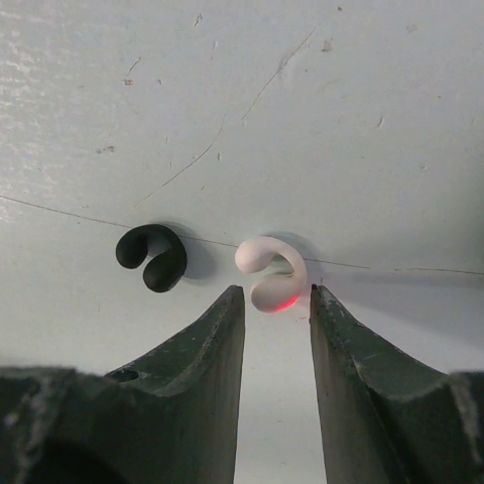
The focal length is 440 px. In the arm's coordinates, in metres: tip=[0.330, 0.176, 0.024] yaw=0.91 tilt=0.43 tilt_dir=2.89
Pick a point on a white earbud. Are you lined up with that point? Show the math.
White earbud: pixel (275, 291)
Where the gripper would land: (280, 280)
Error right in the image ≈ -0.001 m
Error up in the image ≈ -0.005 m
Image right, in the arm's axes = (cos(yaw), sin(yaw)) = (cos(0.91), sin(0.91)) = (0.614, 0.790)
Image up, in the arm's axes = (-sin(yaw), cos(yaw)) = (-0.790, 0.614)
Move = error right * image right + error up * image up = -0.001 * (0.614, 0.790) + (-0.005) * (-0.790, 0.614) = (0.003, -0.004) m
Target = tip + move = (0.330, 0.176) + (0.003, -0.004) = (0.333, 0.172) m
Length of the move = sqrt(0.003^2 + (-0.004)^2) = 0.005 m
Lined up (within 0.02 m)? 0.005 < 0.02, so yes
